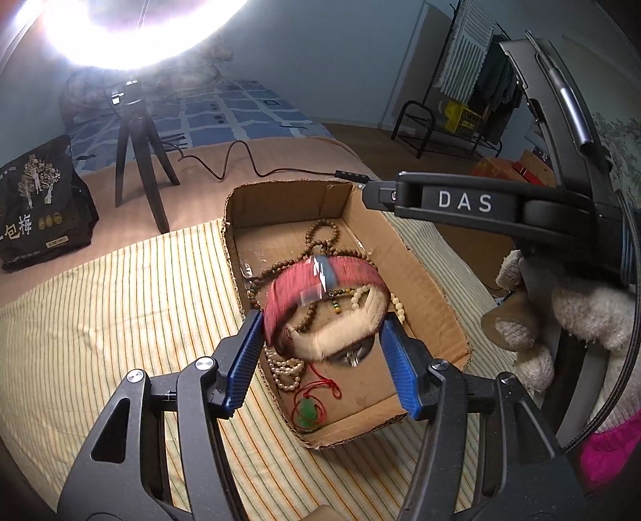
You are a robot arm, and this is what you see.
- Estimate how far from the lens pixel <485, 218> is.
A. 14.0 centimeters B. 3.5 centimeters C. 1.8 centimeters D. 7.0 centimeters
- D
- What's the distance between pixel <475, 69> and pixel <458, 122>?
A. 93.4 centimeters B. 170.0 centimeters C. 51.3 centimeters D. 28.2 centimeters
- C
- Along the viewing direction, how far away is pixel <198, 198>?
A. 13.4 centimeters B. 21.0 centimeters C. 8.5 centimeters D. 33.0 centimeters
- D
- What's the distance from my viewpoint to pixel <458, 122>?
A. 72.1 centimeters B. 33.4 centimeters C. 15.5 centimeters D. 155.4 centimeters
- D
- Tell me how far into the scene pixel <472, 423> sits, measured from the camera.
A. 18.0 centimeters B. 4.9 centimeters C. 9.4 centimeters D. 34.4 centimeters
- A
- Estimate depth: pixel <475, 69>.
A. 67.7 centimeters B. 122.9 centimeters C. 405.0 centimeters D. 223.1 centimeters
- B
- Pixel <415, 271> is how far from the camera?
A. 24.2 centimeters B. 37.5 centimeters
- A
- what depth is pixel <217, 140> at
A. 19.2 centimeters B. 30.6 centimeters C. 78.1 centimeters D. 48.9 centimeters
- D
